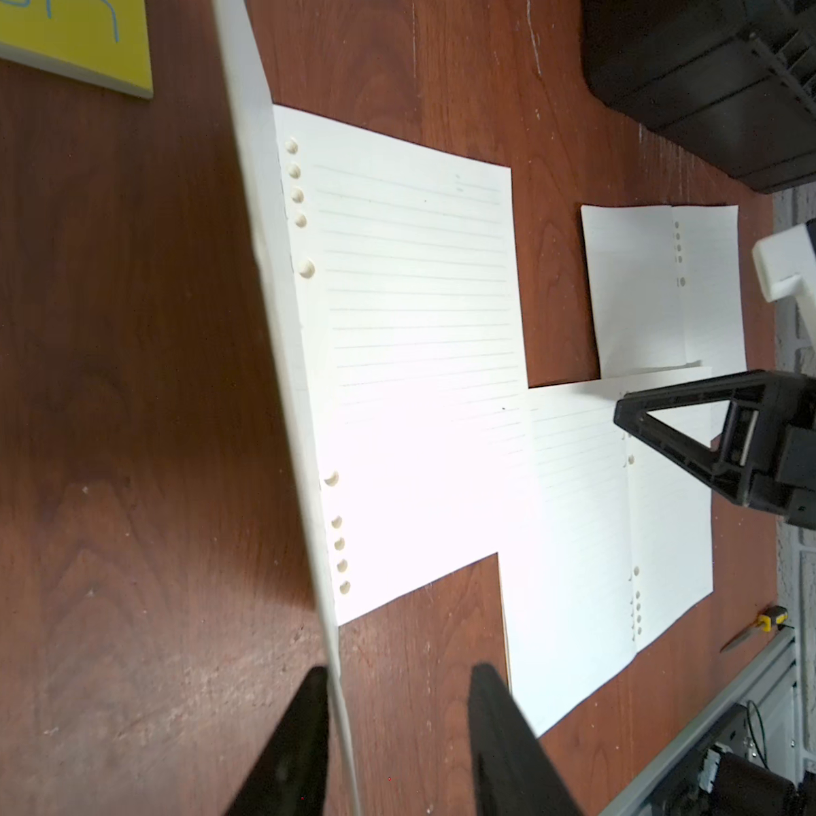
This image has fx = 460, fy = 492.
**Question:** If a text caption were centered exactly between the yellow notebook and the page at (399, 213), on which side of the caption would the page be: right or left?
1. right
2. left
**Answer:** 1

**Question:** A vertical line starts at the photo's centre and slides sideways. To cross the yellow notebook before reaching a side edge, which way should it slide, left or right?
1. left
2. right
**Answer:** 1

